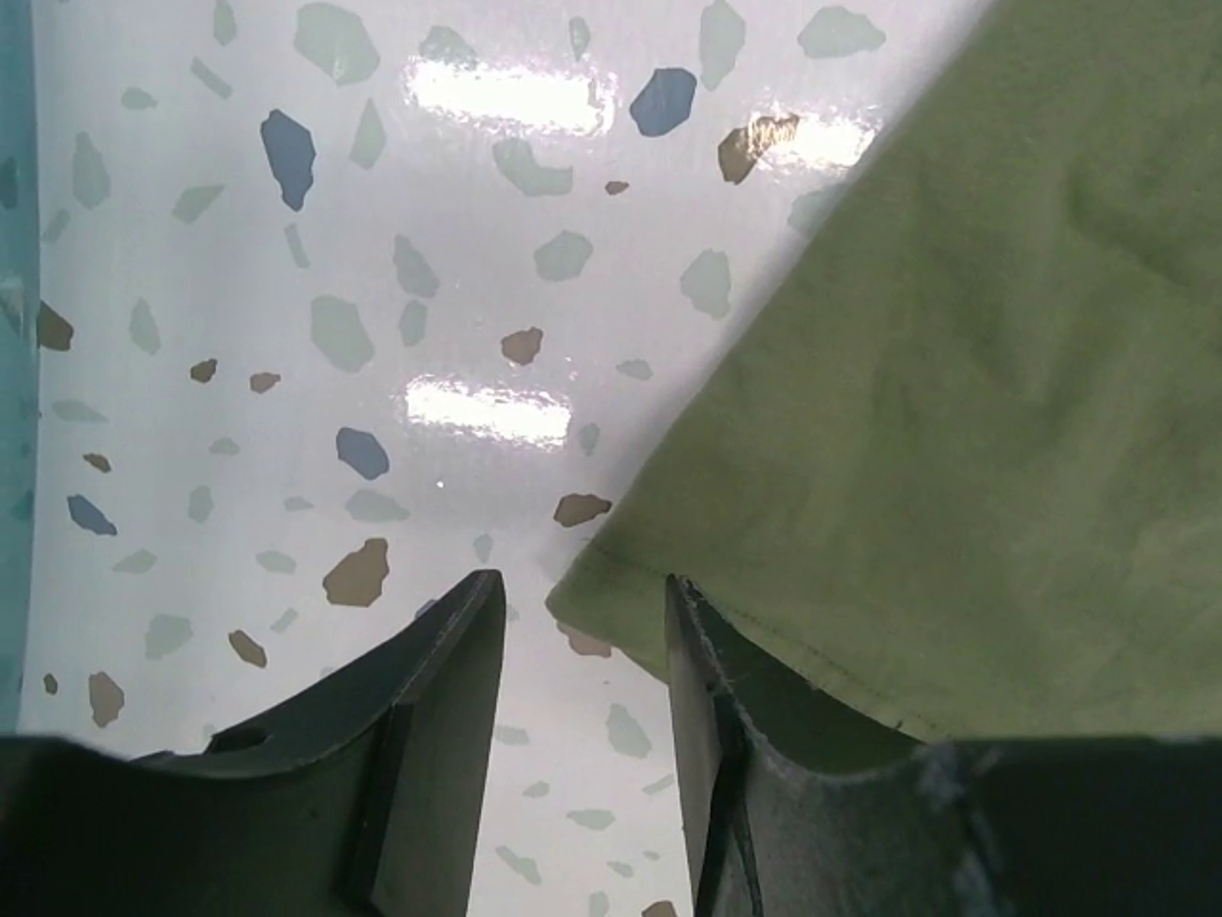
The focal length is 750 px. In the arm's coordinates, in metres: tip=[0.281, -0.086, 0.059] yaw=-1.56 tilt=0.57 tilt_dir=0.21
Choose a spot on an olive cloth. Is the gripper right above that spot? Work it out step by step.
Olive cloth: at (940, 482)
Going straight down, the gripper lands at: (612, 506)
Error right in the image ≈ 0.082 m
Error up in the image ≈ 0.010 m
Image right, in the arm's axes = (cos(yaw), sin(yaw)) = (cos(-1.56), sin(-1.56)) = (0.011, -1.000)
Image up, in the arm's axes = (-sin(yaw), cos(yaw)) = (1.000, 0.011)
Move = error right * image right + error up * image up = 0.082 * (0.011, -1.000) + 0.010 * (1.000, 0.011) = (0.011, -0.082) m
Target = tip + move = (0.281, -0.086) + (0.011, -0.082) = (0.292, -0.168) m
Length of the move = sqrt(0.011^2 + (-0.082)^2) = 0.083 m
Lined up (within 0.02 m)? 0.083 >= 0.02, so no
